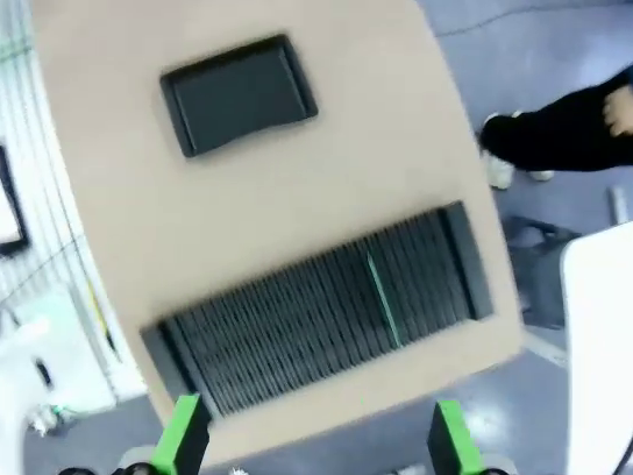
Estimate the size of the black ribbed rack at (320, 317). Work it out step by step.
Physical size ≈ 47.7 cm
Edge pixels: (163, 377), (477, 256)
Size in pixels = √((477 − 163)² + (377 − 256)²) = 337 px
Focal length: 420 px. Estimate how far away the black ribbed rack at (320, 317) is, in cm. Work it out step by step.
Distance from the camera = focal length × physical size / size in pixels = 420 × 47.7 / 337 = 59.4 cm
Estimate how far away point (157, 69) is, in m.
0.520
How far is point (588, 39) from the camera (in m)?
1.411
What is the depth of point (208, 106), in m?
0.537
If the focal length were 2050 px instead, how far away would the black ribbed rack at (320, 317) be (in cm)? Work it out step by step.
Distance from the camera = focal length × physical size / size in pixels = 2050 × 47.7 / 337 = 290.2 cm
